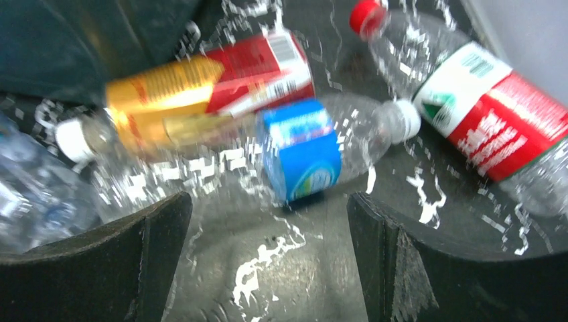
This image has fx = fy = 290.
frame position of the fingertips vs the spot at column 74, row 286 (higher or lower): higher
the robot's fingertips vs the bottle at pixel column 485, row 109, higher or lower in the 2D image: lower
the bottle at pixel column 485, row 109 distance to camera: 19.9 centimeters
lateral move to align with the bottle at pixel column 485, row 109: right by 14.9 centimeters
